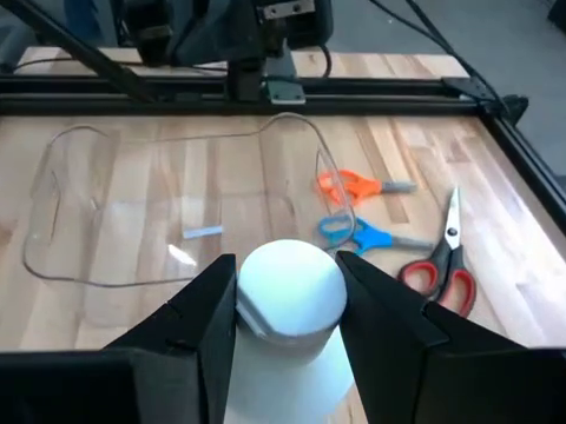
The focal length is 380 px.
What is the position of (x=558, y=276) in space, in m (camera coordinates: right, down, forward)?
(0.299, 0.070, 0.436)

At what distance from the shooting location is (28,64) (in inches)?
22.34

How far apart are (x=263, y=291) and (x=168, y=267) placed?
304 millimetres

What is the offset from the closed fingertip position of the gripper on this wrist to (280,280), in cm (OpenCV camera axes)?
(-0.4, 0.1, -0.4)

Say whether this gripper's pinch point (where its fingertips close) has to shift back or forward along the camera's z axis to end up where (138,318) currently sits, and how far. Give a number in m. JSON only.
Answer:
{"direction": "forward", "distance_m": 0.236}

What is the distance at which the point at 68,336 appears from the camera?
0.327 metres

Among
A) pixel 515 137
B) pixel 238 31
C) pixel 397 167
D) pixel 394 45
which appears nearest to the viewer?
pixel 238 31

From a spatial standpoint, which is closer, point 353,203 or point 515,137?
point 353,203

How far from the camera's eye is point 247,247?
41.1 centimetres

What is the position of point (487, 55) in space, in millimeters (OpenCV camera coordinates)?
(1369, -1050, 2653)

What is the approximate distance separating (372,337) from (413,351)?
17 mm

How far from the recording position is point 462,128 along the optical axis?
0.594 m

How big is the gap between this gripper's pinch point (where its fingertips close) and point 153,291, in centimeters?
29.1

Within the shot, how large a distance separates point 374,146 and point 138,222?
330 millimetres

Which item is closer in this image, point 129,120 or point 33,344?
point 33,344

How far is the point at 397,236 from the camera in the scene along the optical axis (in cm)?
44.4

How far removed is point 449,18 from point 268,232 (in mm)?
3240

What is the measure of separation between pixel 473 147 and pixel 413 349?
0.571 metres

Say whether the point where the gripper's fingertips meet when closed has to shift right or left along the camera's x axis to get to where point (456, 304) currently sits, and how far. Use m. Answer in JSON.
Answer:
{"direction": "right", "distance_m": 0.170}

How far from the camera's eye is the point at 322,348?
10.9cm

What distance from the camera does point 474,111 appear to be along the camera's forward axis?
612mm

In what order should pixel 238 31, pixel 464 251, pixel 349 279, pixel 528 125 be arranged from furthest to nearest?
pixel 528 125
pixel 464 251
pixel 238 31
pixel 349 279

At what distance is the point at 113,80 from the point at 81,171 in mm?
130

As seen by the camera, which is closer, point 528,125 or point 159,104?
point 159,104

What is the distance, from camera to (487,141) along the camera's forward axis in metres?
0.582

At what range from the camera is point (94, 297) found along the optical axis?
0.353 m

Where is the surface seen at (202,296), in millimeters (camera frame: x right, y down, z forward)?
(-16, 17, 77)
